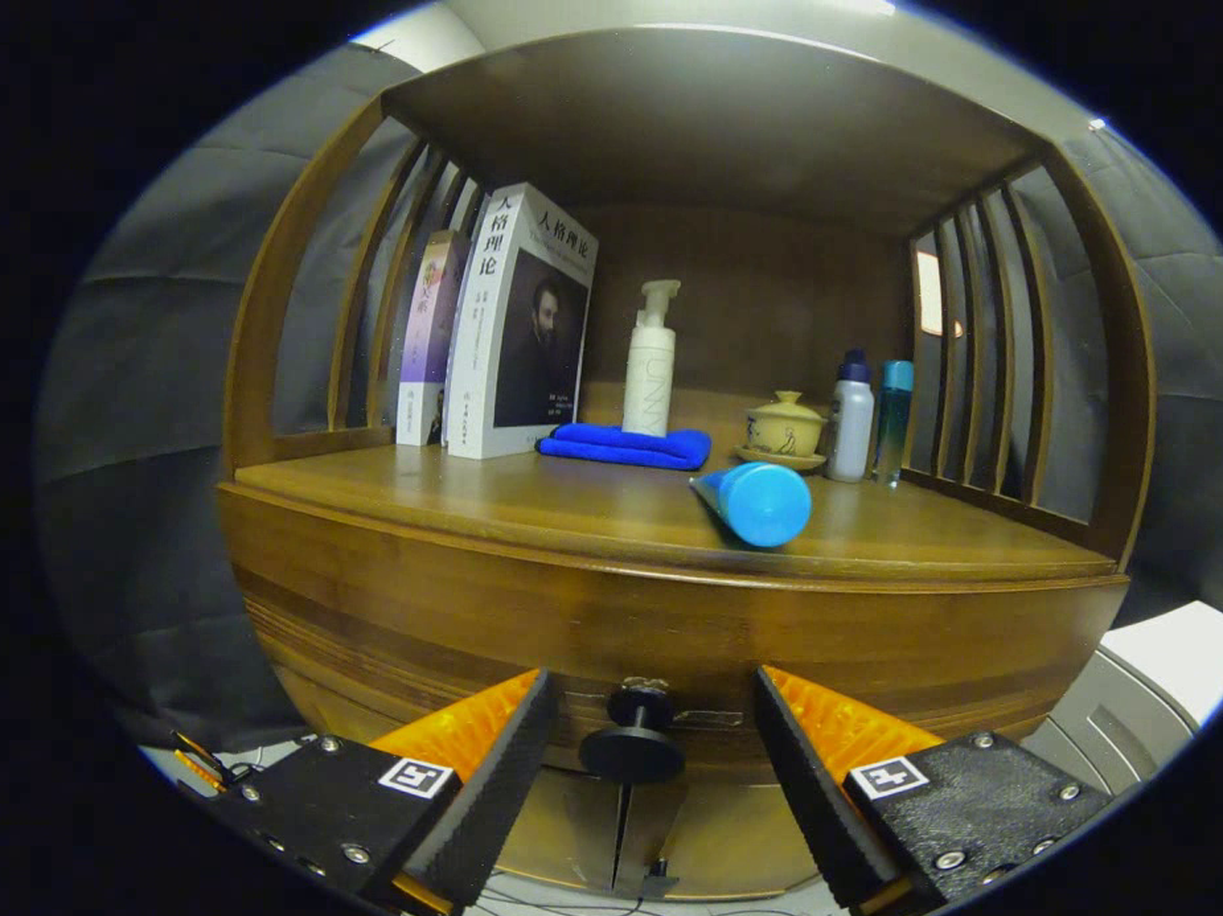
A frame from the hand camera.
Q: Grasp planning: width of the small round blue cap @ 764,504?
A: I'd say 1.3 inches.
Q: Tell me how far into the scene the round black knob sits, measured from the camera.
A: That's 4.4 inches.
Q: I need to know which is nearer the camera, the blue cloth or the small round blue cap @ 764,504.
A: Pretty sure it's the small round blue cap.
